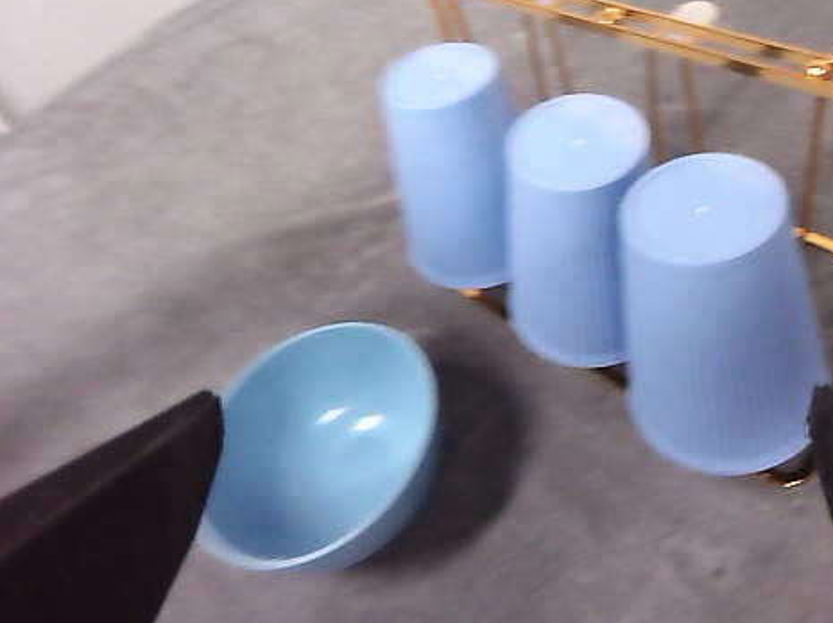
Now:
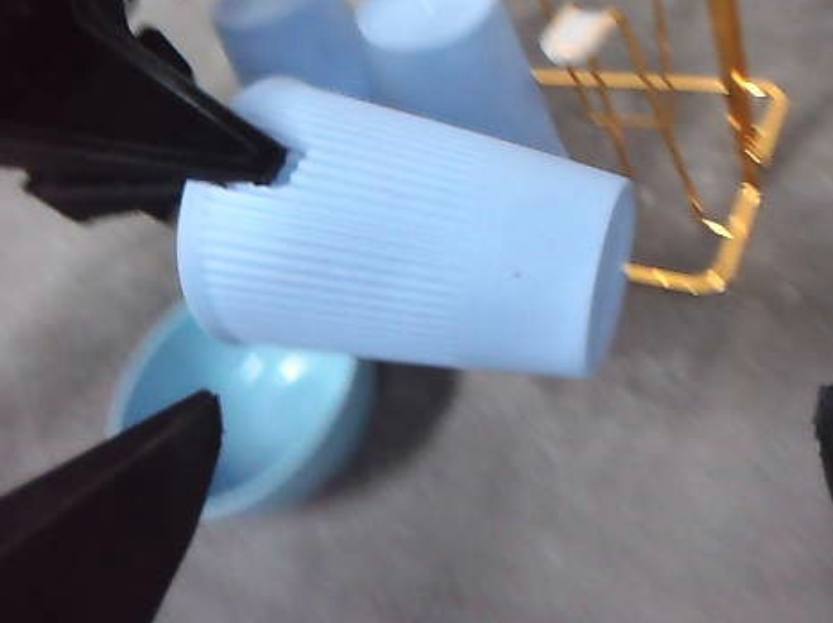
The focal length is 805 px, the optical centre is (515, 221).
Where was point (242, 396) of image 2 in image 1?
[318, 436]
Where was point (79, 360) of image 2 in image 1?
[193, 340]
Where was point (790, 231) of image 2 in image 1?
out of view
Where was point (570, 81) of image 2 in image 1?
hidden
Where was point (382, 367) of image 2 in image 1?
[449, 447]
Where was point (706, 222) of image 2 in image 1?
hidden
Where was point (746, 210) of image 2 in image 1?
out of view
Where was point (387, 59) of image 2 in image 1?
[520, 194]
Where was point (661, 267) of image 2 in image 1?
hidden
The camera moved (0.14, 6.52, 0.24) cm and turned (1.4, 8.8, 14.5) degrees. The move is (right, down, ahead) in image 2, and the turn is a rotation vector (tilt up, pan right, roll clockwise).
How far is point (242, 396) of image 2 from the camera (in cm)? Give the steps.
Same point in image 1: (318, 436)
Lens distortion: small
Without the rotation = (318, 436) rotated by (-1.4, -8.8, -14.5) degrees = (248, 528)
Shift in y = 528 - 396 = 132 px
Pixels from centre = 528 - 221 = 307 px
Depth = (focal length * move down - pixels from centre * move ahead) / shift = (805 * 6.52 - 307 * 0.24) / 132 = (5248.6 - 73.68) / 132 = 5174.92 / 132 = 39.2 cm
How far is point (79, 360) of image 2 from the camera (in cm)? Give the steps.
Same point in image 1: (193, 340)
Lens distortion: small
Without the rotation = (193, 340) rotated by (-1.4, -8.8, -14.5) degrees = (86, 469)
Shift in y = 469 - 360 = 109 px
Pixels from centre = 469 - 221 = 248 px
Depth = (focal length * move down - pixels from centre * move ahead) / shift = (805 * 6.52 - 248 * 0.24) / 109 = (5248.6 - 59.52) / 109 = 5189.08 / 109 = 47.6 cm
